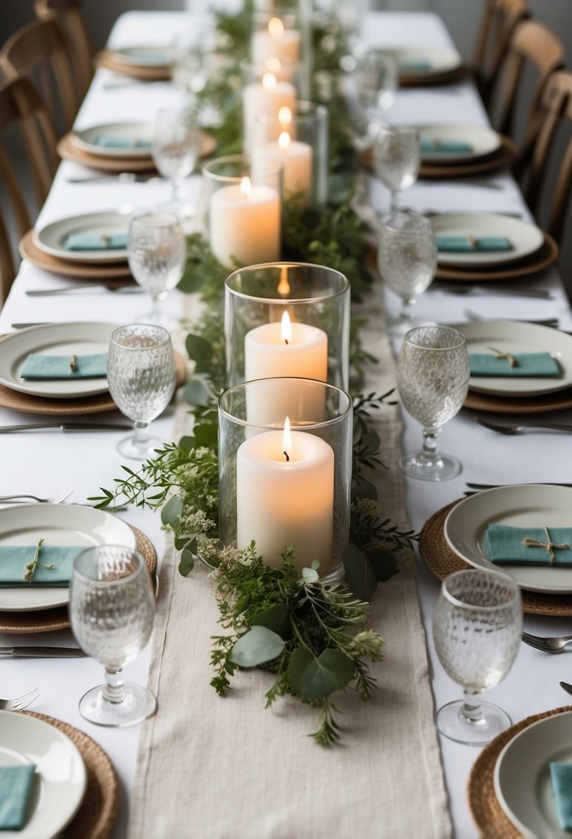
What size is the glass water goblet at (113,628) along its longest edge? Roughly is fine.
0.2 m
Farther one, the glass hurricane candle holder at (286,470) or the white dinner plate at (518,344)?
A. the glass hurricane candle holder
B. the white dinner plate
B
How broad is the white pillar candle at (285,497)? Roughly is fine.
0.1 m
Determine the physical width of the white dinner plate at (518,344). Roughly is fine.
0.3 m
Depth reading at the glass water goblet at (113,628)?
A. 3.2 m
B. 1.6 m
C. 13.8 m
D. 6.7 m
B
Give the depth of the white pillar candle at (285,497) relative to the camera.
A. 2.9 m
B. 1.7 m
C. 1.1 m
B
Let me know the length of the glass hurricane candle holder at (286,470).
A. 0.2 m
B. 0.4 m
A
